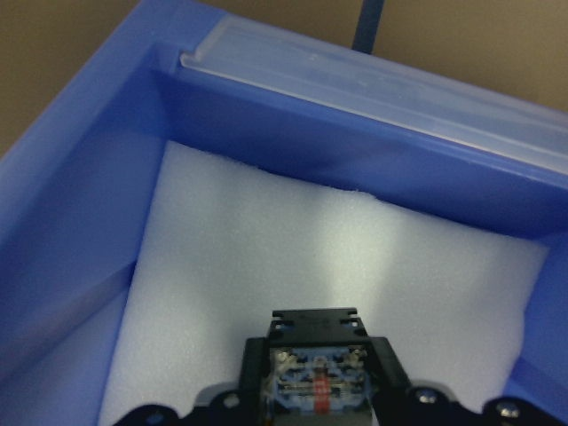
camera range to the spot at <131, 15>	13.2 centimetres
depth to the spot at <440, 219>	17.9 centimetres
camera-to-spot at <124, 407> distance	17.7 centimetres
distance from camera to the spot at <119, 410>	17.6 centimetres
